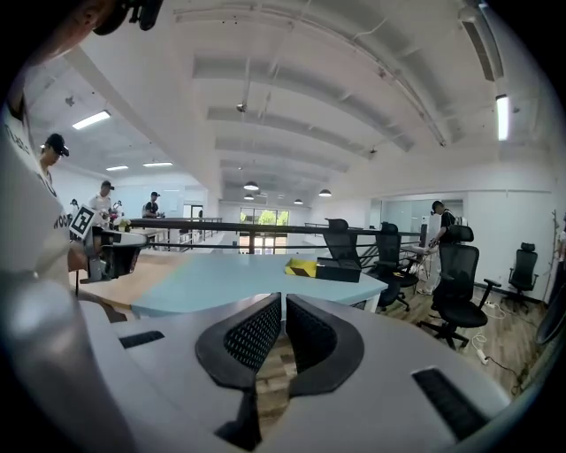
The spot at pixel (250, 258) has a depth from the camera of 1.07 m.
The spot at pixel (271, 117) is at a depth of 3.03 m.
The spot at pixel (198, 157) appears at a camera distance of 3.17 m.
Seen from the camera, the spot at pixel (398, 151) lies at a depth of 3.26 m.
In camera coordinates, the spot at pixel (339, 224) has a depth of 1.48 m.
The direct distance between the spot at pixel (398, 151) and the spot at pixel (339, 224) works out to 4.40 m.
